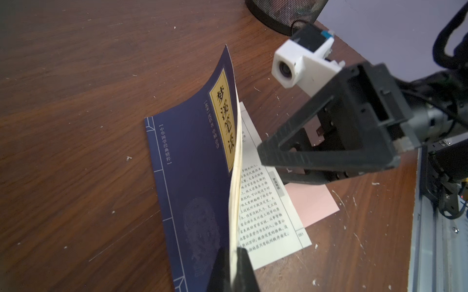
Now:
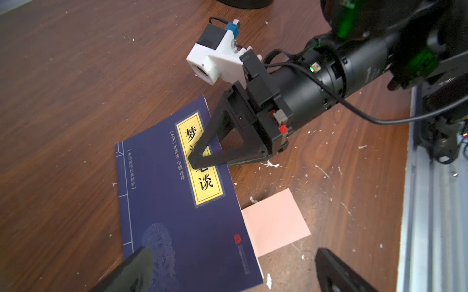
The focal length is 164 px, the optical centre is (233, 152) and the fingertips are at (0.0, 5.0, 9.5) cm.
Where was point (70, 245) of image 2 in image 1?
[64, 212]
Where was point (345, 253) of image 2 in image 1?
[355, 288]
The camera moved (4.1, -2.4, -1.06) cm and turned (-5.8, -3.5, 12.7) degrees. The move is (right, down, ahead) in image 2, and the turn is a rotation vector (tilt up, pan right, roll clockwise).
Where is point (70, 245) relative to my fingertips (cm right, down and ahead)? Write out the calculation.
In image 1: (64, 212)
Lens distortion: small
Corrected for the turn = (64, 212) rotated by (5.8, 3.5, -12.7) degrees = (103, 222)
Shift in x = 103 - 70 = 33 px
Pixels from centre = 103 - 233 = -130 px
Depth = (focal length * move right - pixels from centre * move ahead) / shift = (164 * 4.1 - (-130) * (-1.06)) / 33 = (672.4 - 137.8) / 33 = 534.6 / 33 = 16.2 cm
Right of the camera: about -16.3 cm
Down from the camera: about 8.6 cm
From the fingertips = (right, down, depth) - fingertips = (-16.3, 8.6, 16.2) - (0.0, 5.0, 9.5) = (-16.3, 3.6, 6.7) cm
Between the fingers? no
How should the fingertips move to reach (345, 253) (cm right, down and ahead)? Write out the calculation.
In image 1: (355, 288)
Lens distortion: small
Corrected for the turn = (355, 288) rotated by (5.8, 3.5, -12.7) degrees = (387, 239)
Shift in x = 387 - 345 = 42 px
Pixels from centre = 387 - 233 = 154 px
Depth = (focal length * move right - pixels from centre * move ahead) / shift = (164 * 4.1 - 154 * (-1.06)) / 42 = (672.4 - (-163.24)) / 42 = 835.64 / 42 = 19.9 cm
Right of the camera: about 13.6 cm
Down from the camera: about 11.5 cm
From the fingertips = (right, down, depth) - fingertips = (13.6, 11.5, 19.9) - (0.0, 5.0, 9.5) = (13.6, 6.5, 10.4) cm
Between the fingers? no
